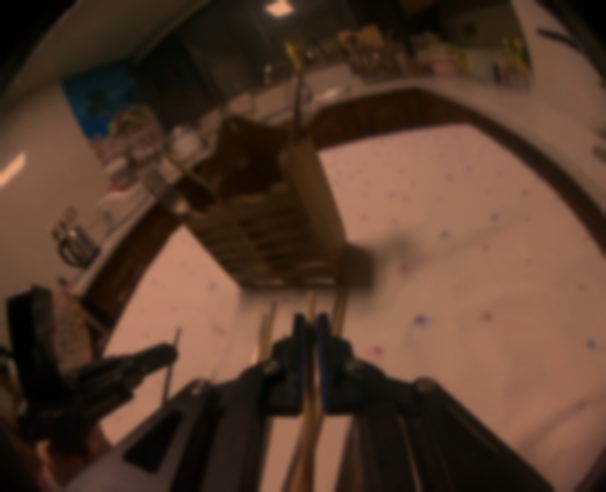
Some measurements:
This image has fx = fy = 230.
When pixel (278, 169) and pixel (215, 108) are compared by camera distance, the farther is pixel (215, 108).
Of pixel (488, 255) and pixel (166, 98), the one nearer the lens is pixel (488, 255).
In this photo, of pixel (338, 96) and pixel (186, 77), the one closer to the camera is pixel (338, 96).
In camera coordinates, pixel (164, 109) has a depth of 1.67 m.
